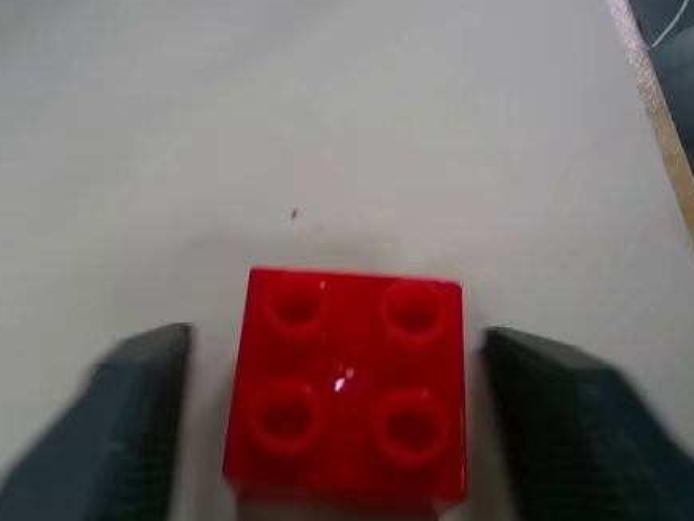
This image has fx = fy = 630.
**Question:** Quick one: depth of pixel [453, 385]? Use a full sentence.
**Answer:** The distance from the camera to pixel [453, 385] is 8.3 cm.

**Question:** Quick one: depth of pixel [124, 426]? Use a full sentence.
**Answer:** The distance from the camera to pixel [124, 426] is 6.8 cm.

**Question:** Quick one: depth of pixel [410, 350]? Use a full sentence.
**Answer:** The distance from the camera to pixel [410, 350] is 8.5 cm.

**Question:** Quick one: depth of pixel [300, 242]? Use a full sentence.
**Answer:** The distance from the camera to pixel [300, 242] is 11.7 cm.

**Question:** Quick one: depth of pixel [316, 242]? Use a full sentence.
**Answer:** The distance from the camera to pixel [316, 242] is 11.7 cm.

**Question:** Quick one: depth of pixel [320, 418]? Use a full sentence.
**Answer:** The distance from the camera to pixel [320, 418] is 8.0 cm.

